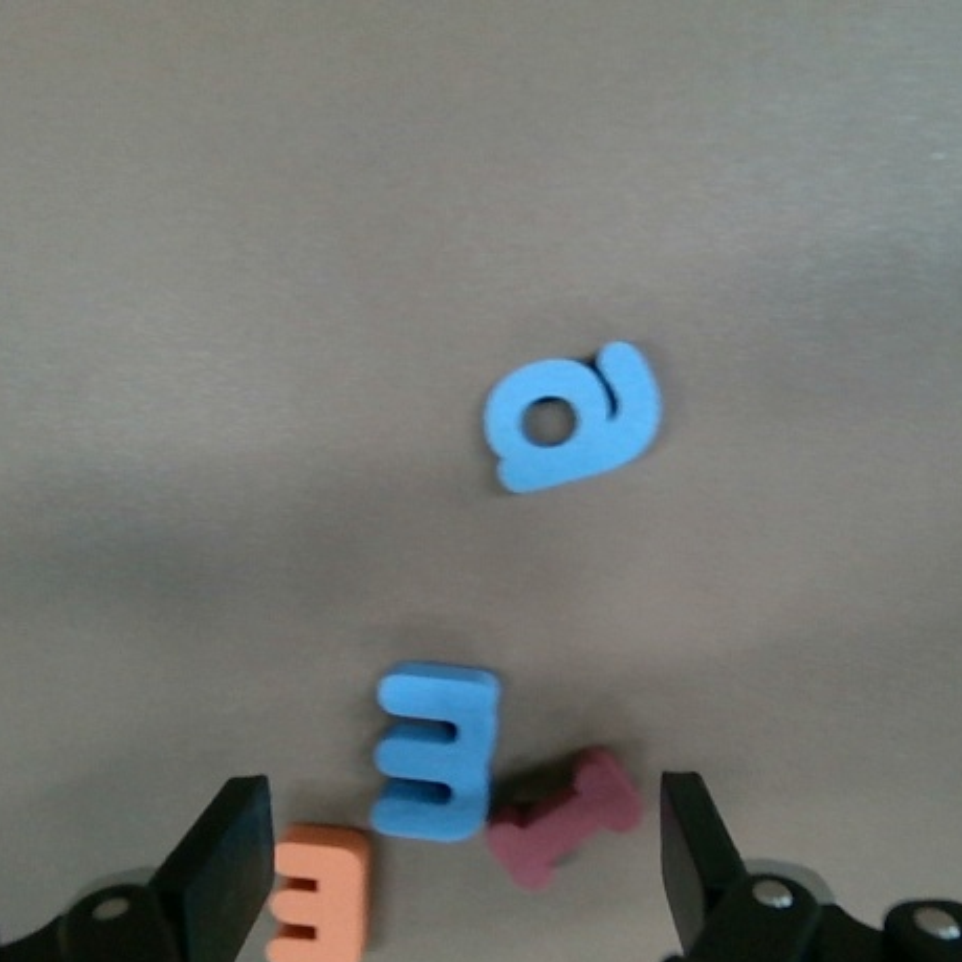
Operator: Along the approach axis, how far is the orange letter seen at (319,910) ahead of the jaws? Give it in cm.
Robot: 0.9 cm
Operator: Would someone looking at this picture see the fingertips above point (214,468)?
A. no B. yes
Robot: A.
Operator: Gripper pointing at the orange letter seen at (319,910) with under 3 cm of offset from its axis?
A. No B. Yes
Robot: A.
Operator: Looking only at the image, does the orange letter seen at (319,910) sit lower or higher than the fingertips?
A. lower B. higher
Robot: A.
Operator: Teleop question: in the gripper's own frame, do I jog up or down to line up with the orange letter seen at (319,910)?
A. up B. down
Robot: B.
